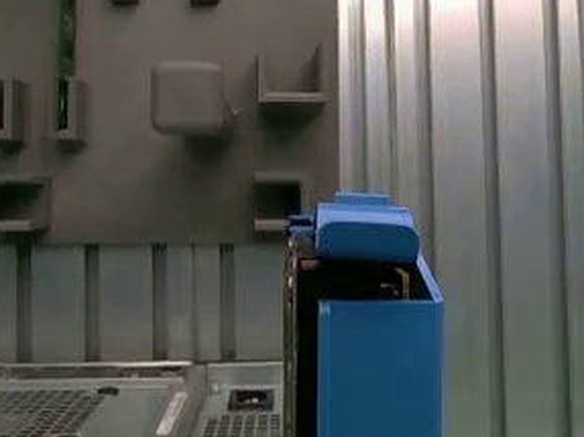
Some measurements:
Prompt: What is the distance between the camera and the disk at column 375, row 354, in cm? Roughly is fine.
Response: 12 centimetres.

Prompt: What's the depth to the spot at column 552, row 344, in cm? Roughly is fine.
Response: 48 centimetres.

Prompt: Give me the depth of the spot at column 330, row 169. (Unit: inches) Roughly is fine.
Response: 19 inches.

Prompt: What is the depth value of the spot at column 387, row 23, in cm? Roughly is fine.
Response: 48 centimetres.

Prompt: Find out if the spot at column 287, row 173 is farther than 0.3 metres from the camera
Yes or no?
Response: Yes.

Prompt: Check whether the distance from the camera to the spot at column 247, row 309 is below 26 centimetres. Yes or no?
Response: No.

